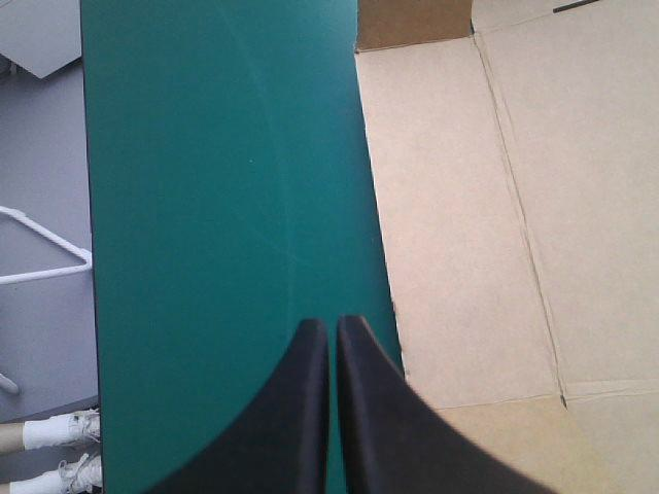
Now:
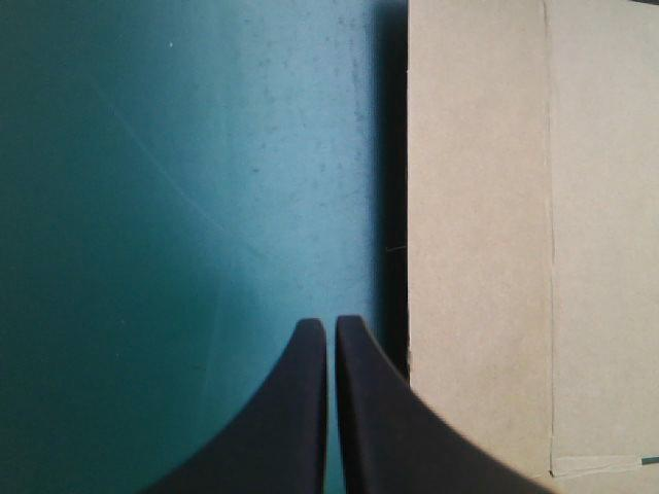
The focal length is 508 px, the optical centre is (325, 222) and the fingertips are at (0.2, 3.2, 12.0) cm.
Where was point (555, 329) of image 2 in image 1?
[537, 275]
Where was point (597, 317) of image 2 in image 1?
[581, 259]
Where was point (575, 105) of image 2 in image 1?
[520, 106]
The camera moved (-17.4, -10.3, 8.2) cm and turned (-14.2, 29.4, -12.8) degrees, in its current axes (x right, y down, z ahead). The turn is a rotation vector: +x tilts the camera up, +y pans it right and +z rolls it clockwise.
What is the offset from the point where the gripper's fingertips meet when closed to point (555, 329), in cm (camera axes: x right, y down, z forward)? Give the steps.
Same point in image 1: (537, 275)
Lens distortion: small
Corrected for the turn = (537, 275) rotated by (14.2, -29.4, 12.8) degrees = (264, 162)
Shift in x = 264 - 555 = -291 px
Pixels from centre = 264 - 325 = -61 px
Depth = (focal length × move right - pixels from centre × move ahead) / shift = (508 × (-17.4) - (-61) × 8.2) / (-291) = (-8839.2 - (-500.2)) / (-291) = -8339 / (-291) = 28.7 cm
Right of the camera = (x - centre x) × depth / focal length = (555 - 325) × 28.7 / 508 = 13.0 cm
Down from the camera = (y - centre y) × depth / focal length = (329 - 222) × 28.7 / 508 = 6.0 cm
Offset = (right, down, depth) - fingertips = (13.0, 6.0, 28.7) - (0.2, 3.2, 12.0) = (12.8, 2.8, 16.7) cm
Would closing now pinch that exact spot? no
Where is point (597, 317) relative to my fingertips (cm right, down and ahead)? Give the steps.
Same point in image 1: (581, 259)
Lens distortion: small
Corrected for the turn = (581, 259) rotated by (14.2, -29.4, 12.8) degrees = (303, 156)
Shift in x = 303 - 597 = -294 px
Pixels from centre = 303 - 325 = -22 px
Depth = (focal length × move right - pixels from centre × move ahead) / shift = (508 × (-17.4) - (-22) × 8.2) / (-294) = (-8839.2 - (-180.4)) / (-294) = -8658.8 / (-294) = 29.5 cm
Right of the camera ≈ 15.6 cm
Down from the camera ≈ 5.5 cm
Offset = (right, down, depth) - fingertips = (15.6, 5.5, 29.5) - (0.2, 3.2, 12.0) = (15.4, 2.3, 17.5) cm
Would closing now pinch that exact spot? no
